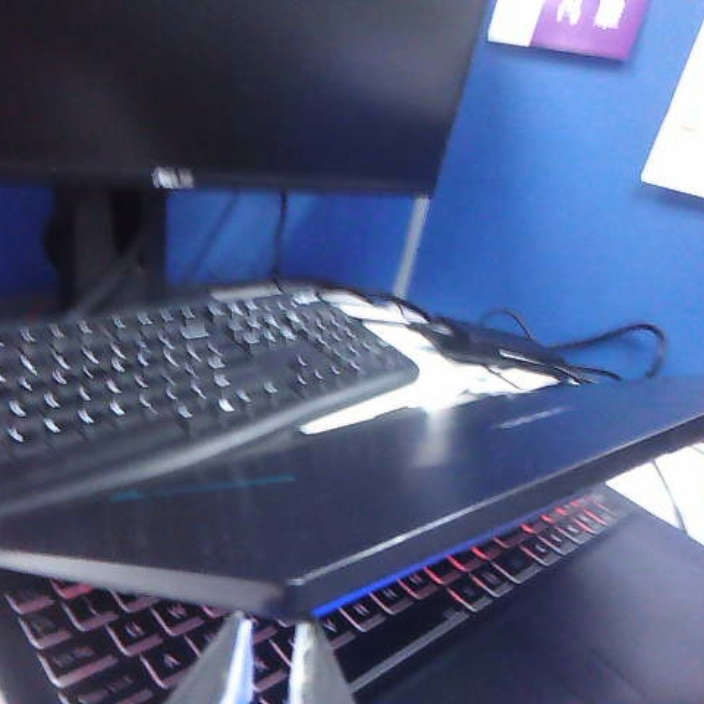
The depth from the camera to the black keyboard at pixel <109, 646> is twenty-five centimetres.
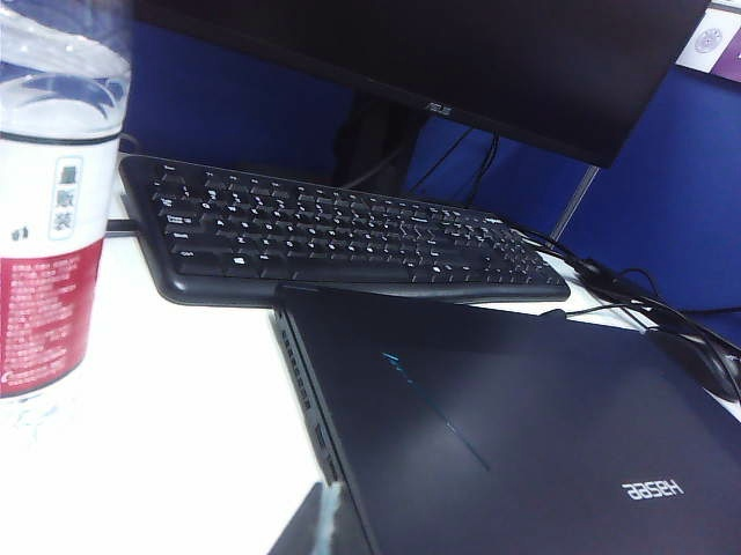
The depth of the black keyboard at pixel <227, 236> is thirty-seven centimetres.
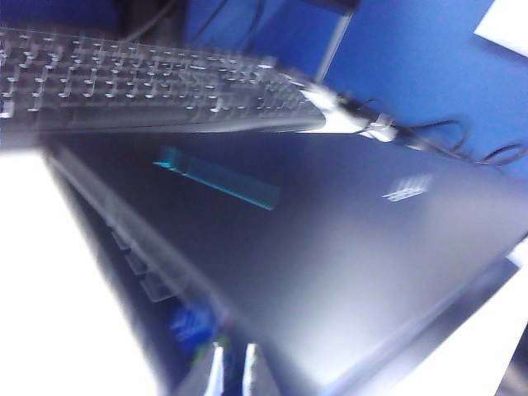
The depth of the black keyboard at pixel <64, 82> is twenty-nine centimetres.
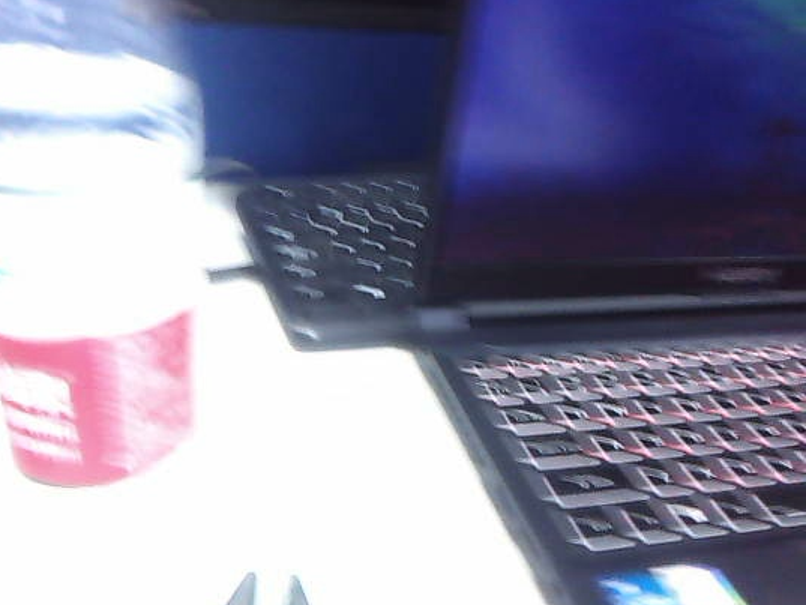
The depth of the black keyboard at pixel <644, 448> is twenty-seven centimetres.
